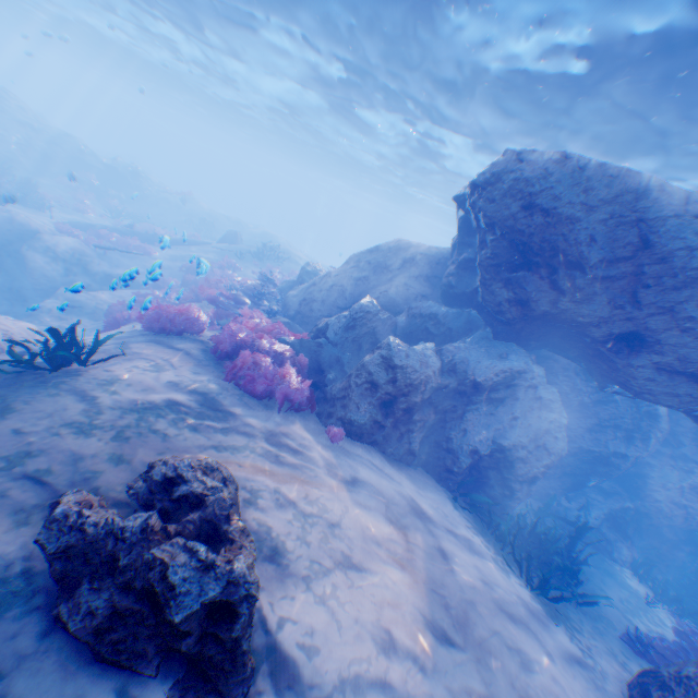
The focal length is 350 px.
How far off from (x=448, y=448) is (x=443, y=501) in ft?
4.22

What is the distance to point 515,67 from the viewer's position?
1165cm

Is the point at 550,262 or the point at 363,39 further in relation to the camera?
the point at 363,39

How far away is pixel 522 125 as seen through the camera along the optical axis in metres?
15.1

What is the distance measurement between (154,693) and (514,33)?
1543 centimetres

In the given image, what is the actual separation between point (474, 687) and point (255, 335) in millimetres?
7281

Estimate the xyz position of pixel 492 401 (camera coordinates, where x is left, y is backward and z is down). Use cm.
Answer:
(-352, -857, 130)

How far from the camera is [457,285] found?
385 inches

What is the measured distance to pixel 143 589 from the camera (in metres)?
2.52

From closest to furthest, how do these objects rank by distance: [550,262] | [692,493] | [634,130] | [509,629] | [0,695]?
[0,695]
[509,629]
[550,262]
[692,493]
[634,130]

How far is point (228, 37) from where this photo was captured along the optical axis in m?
19.1

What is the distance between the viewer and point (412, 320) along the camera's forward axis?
9.76 m

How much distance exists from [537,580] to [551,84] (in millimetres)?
14657

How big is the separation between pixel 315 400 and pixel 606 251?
21.7 feet

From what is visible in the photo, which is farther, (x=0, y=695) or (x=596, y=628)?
(x=596, y=628)

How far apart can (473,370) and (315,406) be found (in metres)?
3.92

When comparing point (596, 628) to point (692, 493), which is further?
point (692, 493)

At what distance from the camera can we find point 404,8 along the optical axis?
1116 centimetres

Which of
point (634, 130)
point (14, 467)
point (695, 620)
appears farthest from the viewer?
point (634, 130)

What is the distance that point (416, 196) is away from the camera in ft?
132

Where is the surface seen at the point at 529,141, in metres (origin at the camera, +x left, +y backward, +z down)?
(-8.36, -16.17, -9.63)

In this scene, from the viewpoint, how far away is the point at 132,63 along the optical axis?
35.2 metres

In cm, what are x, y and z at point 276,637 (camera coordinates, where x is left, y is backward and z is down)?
(67, -321, 265)
